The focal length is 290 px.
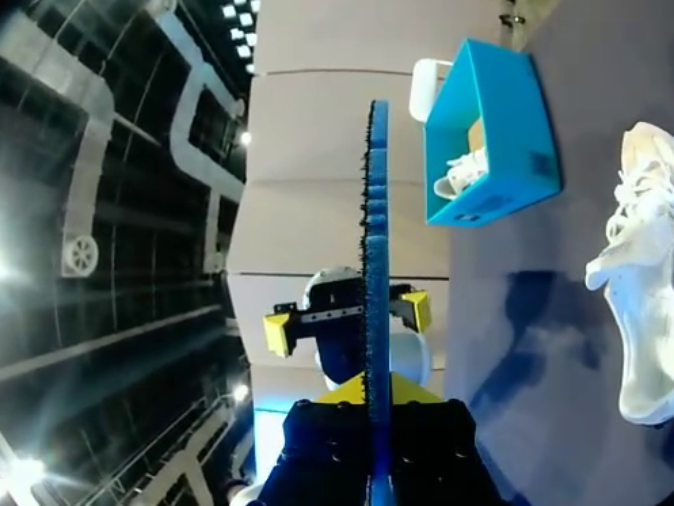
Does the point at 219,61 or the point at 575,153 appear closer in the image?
the point at 575,153

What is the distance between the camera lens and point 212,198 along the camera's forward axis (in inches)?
210.24

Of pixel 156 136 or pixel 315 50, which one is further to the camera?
pixel 156 136

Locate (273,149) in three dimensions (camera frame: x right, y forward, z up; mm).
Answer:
(-463, 1892, 721)

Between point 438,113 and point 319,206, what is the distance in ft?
4.128

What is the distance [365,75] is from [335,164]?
0.685m

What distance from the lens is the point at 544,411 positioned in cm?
32.9

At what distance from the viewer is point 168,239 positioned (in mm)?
4370

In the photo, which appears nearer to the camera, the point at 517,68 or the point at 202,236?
the point at 517,68

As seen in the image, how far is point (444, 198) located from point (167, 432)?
5.489 meters

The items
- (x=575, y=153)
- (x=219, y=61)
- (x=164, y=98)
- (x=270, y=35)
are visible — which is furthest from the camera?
(x=219, y=61)

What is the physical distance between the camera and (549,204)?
375 millimetres

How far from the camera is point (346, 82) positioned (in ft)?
5.681

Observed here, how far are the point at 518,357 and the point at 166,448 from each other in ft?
18.167

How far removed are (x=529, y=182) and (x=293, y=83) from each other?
1879 mm

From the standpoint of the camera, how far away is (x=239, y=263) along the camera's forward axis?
5.696ft

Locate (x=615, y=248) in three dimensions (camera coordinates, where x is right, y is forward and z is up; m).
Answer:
(0.179, 0.120, 0.006)

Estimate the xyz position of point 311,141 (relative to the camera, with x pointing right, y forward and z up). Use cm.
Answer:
(-19.4, 186.4, 76.2)

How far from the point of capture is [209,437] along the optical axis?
4700 mm

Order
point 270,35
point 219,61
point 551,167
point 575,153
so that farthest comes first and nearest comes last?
point 219,61 → point 270,35 → point 551,167 → point 575,153

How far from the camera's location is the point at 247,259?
1.745 metres

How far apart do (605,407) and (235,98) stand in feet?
21.895

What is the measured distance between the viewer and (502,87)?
1.185 ft
